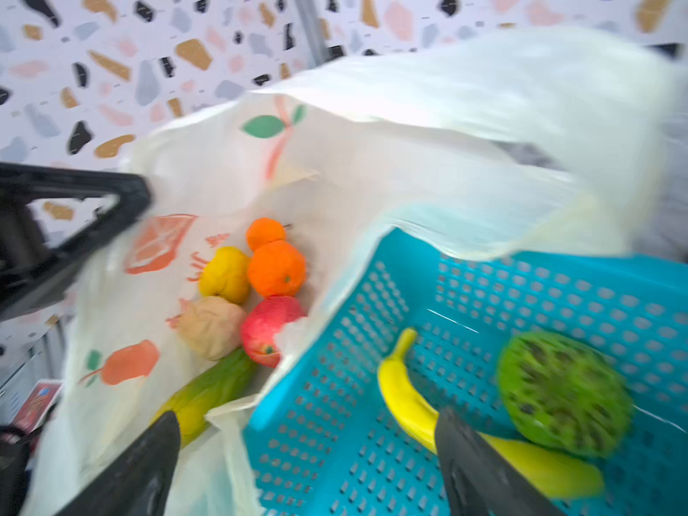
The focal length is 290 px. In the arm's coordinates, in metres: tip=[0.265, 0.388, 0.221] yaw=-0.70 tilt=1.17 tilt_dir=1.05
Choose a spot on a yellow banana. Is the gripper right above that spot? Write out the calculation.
Yellow banana: at (564, 478)
Spot straight below the gripper: (395, 469)
Gap right in the image ≈ 0.104 m
Gap up in the image ≈ -0.010 m
Image right, in the arm's axes = (cos(yaw), sin(yaw)) = (cos(-0.70), sin(-0.70)) = (0.765, -0.644)
Image up, in the arm's axes = (-sin(yaw), cos(yaw)) = (0.644, 0.765)
Move = gap right × image right + gap up × image up = 0.104 × (0.765, -0.644) + (-0.010) × (0.644, 0.765) = (0.073, -0.075) m
Target = tip + move = (0.265, 0.388) + (0.073, -0.075) = (0.338, 0.313) m
Distance to move = √(0.073² + (-0.075)²) = 0.105 m
Lined up (within 0.02 m)? 0.105 ≥ 0.02, so no
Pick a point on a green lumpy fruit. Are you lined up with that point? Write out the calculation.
Green lumpy fruit: at (552, 369)
Spot straight below the gripper: (395, 469)
Gap right in the image ≈ 0.112 m
Gap up in the image ≈ 0.039 m
Image right, in the arm's axes = (cos(yaw), sin(yaw)) = (cos(-0.70), sin(-0.70)) = (0.765, -0.644)
Image up, in the arm's axes = (-sin(yaw), cos(yaw)) = (0.644, 0.765)
Move = gap right × image right + gap up × image up = 0.112 × (0.765, -0.644) + 0.039 × (0.644, 0.765) = (0.111, -0.042) m
Target = tip + move = (0.265, 0.388) + (0.111, -0.042) = (0.376, 0.346) m
Distance to move = √(0.111² + (-0.042)²) = 0.119 m
Lined up (within 0.02 m)? 0.119 ≥ 0.02, so no
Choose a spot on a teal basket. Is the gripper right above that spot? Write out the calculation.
Teal basket: at (338, 463)
Spot straight below the gripper: (395, 469)
Gap right in the image ≈ -0.048 m
Gap up in the image ≈ 0.006 m
Image right, in the arm's axes = (cos(yaw), sin(yaw)) = (cos(-0.70), sin(-0.70)) = (0.765, -0.644)
Image up, in the arm's axes = (-sin(yaw), cos(yaw)) = (0.644, 0.765)
Move = gap right × image right + gap up × image up = -0.048 × (0.765, -0.644) + 0.006 × (0.644, 0.765) = (-0.033, 0.036) m
Target = tip + move = (0.265, 0.388) + (-0.033, 0.036) = (0.232, 0.424) m
Distance to move = √((-0.033)² + 0.036²) = 0.049 m
Lined up (within 0.02 m)? 0.049 ≥ 0.02, so no
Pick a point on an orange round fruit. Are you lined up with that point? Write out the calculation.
Orange round fruit: at (277, 263)
Spot straight below the gripper: (395, 469)
Gap right in the image ≈ -0.089 m
Gap up in the image ≈ 0.181 m
Image right, in the arm's axes = (cos(yaw), sin(yaw)) = (cos(-0.70), sin(-0.70)) = (0.765, -0.644)
Image up, in the arm's axes = (-sin(yaw), cos(yaw)) = (0.644, 0.765)
Move = gap right × image right + gap up × image up = -0.089 × (0.765, -0.644) + 0.181 × (0.644, 0.765) = (0.048, 0.196) m
Target = tip + move = (0.265, 0.388) + (0.048, 0.196) = (0.313, 0.584) m
Distance to move = √(0.048² + 0.196²) = 0.202 m
Lined up (within 0.02 m)? 0.202 ≥ 0.02, so no
